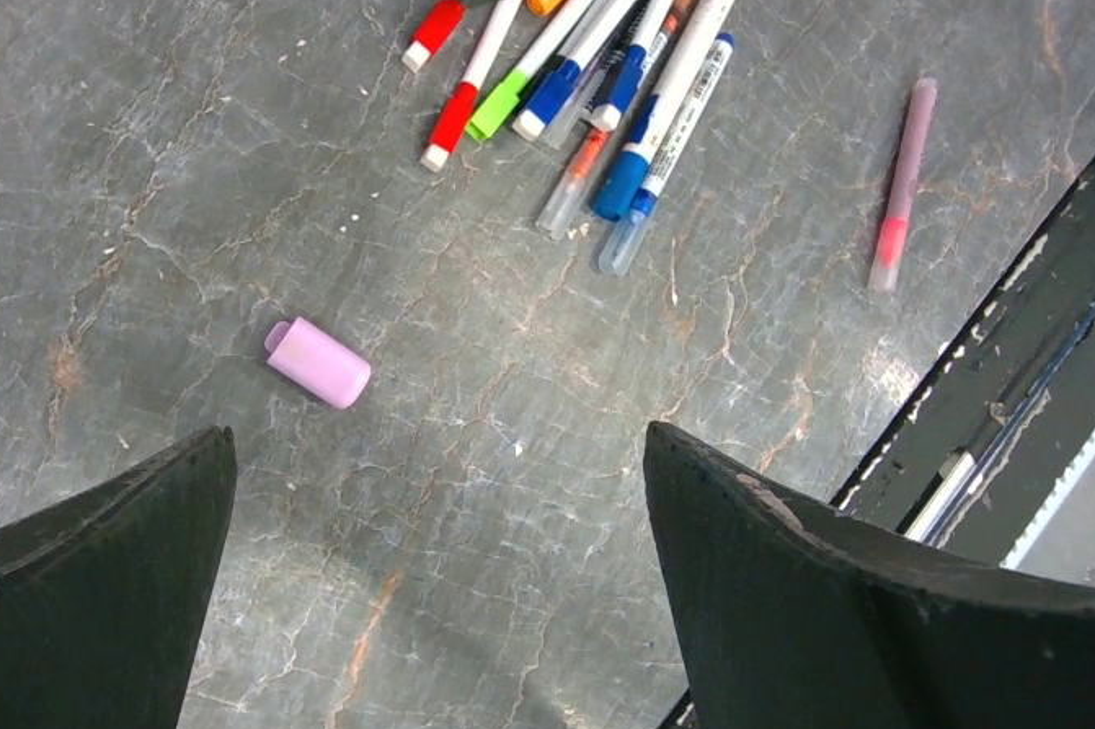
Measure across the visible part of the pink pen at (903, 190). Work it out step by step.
Real size ≈ 12.0 cm
Edge pixels: (880, 290), (929, 79)
Size in the image = √((929 − 880)² + (290 − 79)²) = 217 px
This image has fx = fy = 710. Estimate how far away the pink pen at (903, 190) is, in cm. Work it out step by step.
Depth = focal length × real size / size in the image = 710 × 12.0 / 217 = 39.3 cm
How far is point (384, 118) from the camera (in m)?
0.313
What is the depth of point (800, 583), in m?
0.082
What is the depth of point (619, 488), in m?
0.352
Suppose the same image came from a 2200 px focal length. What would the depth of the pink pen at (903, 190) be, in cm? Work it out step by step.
Depth = focal length × real size / size in the image = 2200 × 12.0 / 217 = 121.7 cm
